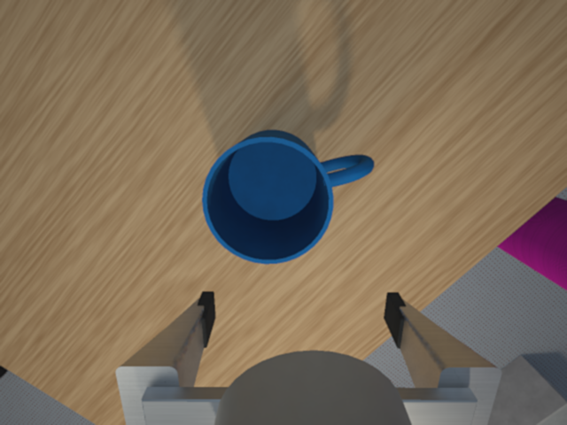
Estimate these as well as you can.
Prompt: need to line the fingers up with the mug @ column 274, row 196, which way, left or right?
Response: left

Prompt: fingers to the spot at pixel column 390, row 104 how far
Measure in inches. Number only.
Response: 7.7

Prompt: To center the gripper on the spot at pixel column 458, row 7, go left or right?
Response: right

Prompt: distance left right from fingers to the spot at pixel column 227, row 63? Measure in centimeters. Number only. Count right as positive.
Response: -5.4

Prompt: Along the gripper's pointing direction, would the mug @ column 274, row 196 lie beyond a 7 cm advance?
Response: yep

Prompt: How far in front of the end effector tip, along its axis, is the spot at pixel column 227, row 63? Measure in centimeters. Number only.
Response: 15.4

